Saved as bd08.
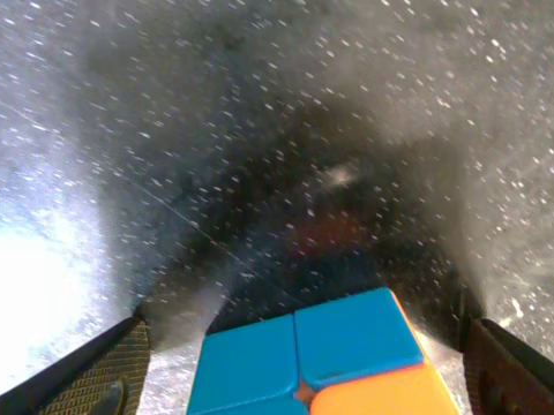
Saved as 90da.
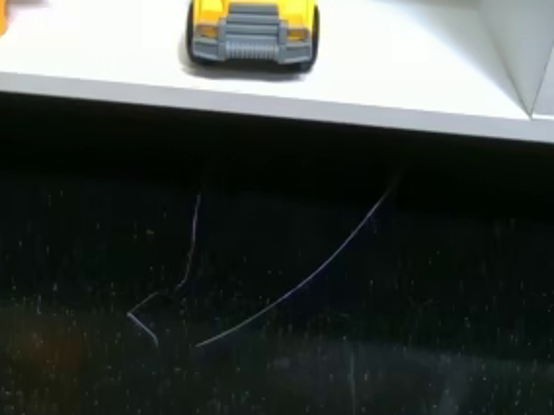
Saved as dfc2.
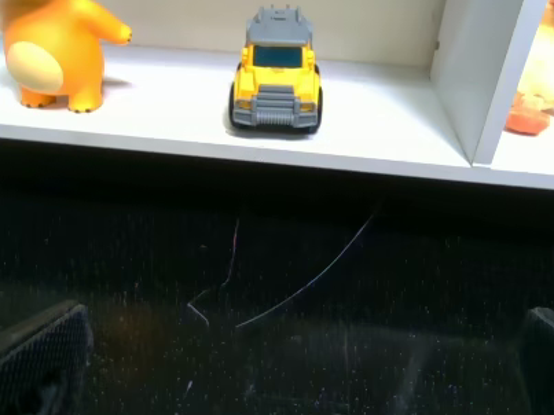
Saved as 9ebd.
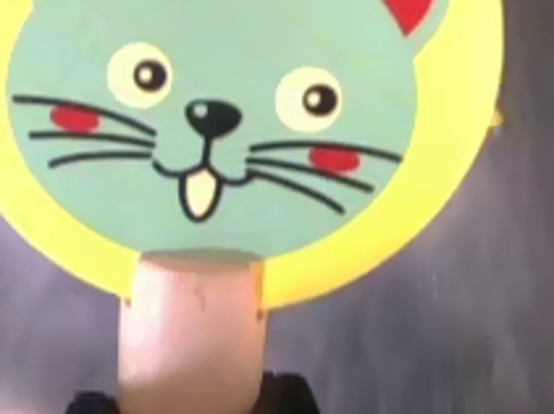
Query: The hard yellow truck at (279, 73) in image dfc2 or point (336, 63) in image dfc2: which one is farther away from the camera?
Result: Point (336, 63) in image dfc2
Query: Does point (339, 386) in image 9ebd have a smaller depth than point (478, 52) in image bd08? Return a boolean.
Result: False
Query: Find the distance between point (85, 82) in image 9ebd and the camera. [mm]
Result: 80 mm
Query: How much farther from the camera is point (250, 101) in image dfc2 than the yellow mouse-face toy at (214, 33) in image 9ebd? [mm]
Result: 208 mm
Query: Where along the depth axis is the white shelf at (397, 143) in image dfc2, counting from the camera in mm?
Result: 312 mm
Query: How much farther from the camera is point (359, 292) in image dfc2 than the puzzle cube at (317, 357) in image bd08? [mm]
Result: 241 mm
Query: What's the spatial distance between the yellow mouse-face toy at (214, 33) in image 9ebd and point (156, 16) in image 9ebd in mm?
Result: 6 mm
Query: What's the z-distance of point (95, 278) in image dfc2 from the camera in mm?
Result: 323 mm
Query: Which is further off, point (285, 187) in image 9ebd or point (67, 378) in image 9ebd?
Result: Point (67, 378) in image 9ebd
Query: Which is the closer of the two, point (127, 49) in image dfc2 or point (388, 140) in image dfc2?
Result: Point (388, 140) in image dfc2
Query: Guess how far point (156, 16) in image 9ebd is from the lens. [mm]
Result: 79 mm
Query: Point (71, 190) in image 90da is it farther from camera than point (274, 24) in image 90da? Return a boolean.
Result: True
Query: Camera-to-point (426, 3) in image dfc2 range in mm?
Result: 407 mm
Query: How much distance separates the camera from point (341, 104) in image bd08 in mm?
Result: 79 mm
